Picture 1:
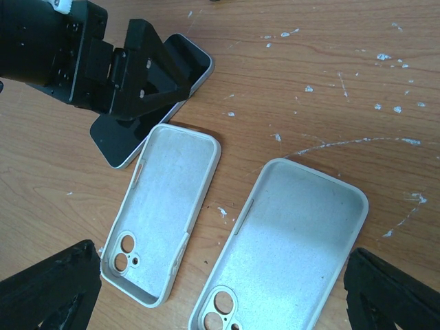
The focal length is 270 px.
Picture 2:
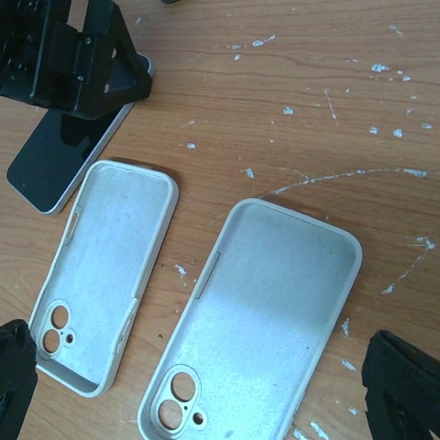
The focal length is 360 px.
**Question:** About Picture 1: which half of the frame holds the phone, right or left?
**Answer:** Left.

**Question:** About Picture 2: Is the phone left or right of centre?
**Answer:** Left.

